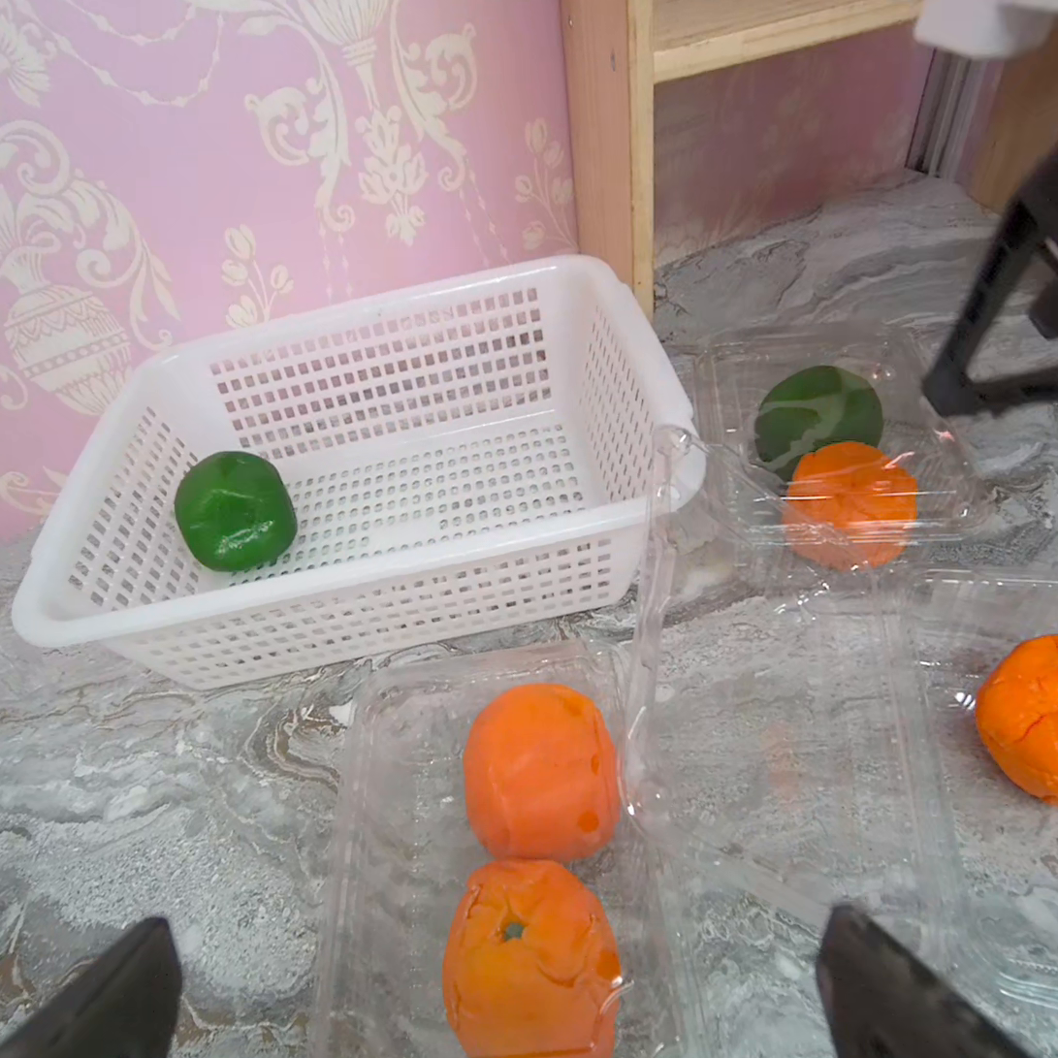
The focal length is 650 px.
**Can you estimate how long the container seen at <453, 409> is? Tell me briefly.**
Roughly 35.4 centimeters.

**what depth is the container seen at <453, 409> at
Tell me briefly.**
51.7 centimeters.

